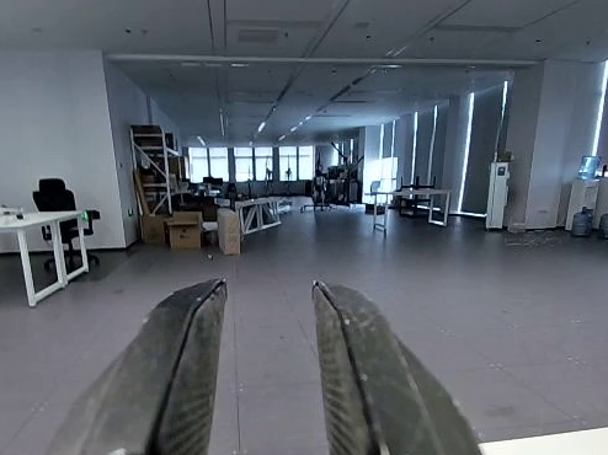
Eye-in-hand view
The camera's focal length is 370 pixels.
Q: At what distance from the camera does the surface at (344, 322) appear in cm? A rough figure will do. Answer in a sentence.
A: In this image, the depth of the surface at (344, 322) is roughly 7 cm.
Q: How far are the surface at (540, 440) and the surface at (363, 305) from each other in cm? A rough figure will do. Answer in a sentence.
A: The straight-line distance between the surface at (540, 440) and the surface at (363, 305) is 56 cm.
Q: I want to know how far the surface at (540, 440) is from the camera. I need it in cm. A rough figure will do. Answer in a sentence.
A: The distance between the lens and the surface at (540, 440) is 47 cm.
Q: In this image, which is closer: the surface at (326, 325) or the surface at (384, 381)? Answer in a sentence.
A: Measured from the camera, the closer of the surface at (326, 325) and the surface at (384, 381) is the surface at (384, 381).
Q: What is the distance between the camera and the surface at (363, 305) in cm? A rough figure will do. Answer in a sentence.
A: Measured from the camera, the surface at (363, 305) is 8 cm away.
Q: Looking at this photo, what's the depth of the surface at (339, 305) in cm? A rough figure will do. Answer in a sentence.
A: The surface at (339, 305) appears at a camera distance of 8 cm.
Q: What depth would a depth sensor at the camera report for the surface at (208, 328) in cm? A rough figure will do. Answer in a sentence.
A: Measured from the camera, the surface at (208, 328) is 8 cm away.
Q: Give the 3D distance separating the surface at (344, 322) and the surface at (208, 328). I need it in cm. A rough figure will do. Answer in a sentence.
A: The surface at (344, 322) and the surface at (208, 328) are 3 cm apart.
